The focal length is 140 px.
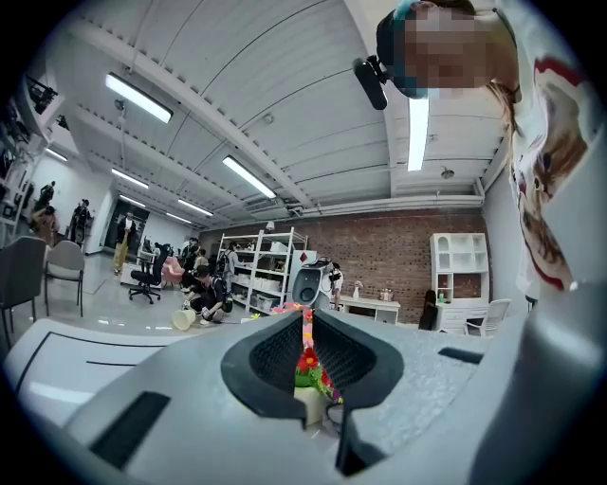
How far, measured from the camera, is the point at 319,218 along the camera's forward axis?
360.9 cm

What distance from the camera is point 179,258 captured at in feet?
12.448

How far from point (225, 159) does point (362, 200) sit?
2.979 metres

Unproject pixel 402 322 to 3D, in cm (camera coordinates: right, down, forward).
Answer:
(178.8, 152.6, 211.6)

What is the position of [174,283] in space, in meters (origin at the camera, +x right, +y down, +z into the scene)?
(-3.859, 1.303, 3.272)

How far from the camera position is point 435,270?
1.865m

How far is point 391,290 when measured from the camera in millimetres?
2383

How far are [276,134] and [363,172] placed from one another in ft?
5.221

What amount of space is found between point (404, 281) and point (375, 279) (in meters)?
0.561

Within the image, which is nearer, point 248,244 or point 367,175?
point 367,175

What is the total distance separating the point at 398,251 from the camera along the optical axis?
2.501m

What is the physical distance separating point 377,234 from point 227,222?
527.9 cm

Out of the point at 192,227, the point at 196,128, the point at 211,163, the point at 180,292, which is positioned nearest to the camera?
the point at 196,128

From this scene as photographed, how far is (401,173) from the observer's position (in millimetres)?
2158

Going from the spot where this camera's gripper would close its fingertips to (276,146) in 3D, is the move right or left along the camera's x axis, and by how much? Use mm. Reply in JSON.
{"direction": "left", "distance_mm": 484}

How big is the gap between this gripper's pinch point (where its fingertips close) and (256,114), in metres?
2.360

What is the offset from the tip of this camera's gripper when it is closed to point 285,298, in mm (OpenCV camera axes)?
(-404, 1159, 2680)

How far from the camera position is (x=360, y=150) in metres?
1.926

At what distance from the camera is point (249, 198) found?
12.610 feet

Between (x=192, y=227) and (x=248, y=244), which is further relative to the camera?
(x=192, y=227)

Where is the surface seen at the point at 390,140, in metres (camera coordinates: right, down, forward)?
(1.080, -1.267, 1.446)

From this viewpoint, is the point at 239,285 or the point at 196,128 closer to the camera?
the point at 196,128

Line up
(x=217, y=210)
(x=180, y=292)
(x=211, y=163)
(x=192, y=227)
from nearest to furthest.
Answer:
(x=211, y=163) < (x=180, y=292) < (x=217, y=210) < (x=192, y=227)

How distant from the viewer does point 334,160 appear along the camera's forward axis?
2.252 m

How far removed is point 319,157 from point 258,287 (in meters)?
2.933

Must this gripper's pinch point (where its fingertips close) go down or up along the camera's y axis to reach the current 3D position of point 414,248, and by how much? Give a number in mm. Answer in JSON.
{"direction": "down", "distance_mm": 116}

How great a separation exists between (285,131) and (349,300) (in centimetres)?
286.8
